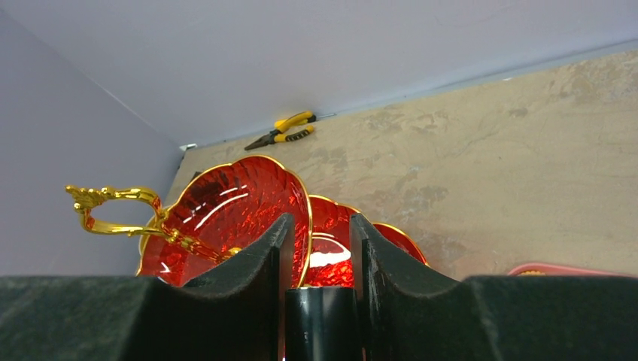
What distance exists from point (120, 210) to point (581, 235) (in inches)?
30.97

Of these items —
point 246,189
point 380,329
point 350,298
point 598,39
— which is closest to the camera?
point 380,329

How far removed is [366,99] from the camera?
23.66 inches

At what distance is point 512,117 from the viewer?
1.463 ft

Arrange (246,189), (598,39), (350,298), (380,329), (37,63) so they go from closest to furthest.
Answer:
(380,329) < (350,298) < (246,189) < (598,39) < (37,63)

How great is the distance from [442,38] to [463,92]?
0.087m

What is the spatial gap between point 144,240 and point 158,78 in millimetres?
496

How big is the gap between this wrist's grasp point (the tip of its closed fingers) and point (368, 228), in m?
0.035

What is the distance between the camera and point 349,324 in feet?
0.344

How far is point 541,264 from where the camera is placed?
0.337 meters

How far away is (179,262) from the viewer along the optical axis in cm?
25.5

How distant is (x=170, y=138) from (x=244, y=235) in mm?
674

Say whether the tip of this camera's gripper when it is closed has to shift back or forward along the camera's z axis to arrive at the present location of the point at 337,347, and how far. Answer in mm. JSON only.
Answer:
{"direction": "back", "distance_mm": 51}

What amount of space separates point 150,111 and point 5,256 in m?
0.376

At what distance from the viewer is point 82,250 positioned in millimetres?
613

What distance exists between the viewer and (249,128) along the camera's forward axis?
2.404 feet

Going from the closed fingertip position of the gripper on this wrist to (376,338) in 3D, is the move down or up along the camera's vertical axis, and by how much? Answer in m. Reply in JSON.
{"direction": "down", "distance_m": 0.020}

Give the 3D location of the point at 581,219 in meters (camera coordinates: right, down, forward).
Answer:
(0.276, 0.037, 0.349)

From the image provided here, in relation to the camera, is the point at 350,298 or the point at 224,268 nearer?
the point at 224,268

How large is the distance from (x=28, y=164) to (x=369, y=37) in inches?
24.30

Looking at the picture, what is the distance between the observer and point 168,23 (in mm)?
538

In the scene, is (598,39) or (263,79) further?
(263,79)

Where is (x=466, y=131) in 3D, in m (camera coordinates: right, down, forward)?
(0.204, -0.079, 0.468)

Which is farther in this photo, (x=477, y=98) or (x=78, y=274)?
(x=78, y=274)

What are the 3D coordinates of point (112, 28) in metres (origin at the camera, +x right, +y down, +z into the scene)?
(-0.370, -0.274, 0.561)

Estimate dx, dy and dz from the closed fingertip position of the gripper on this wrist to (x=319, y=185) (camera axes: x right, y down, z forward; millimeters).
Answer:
(-8, -16, 394)

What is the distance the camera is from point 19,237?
1.764ft
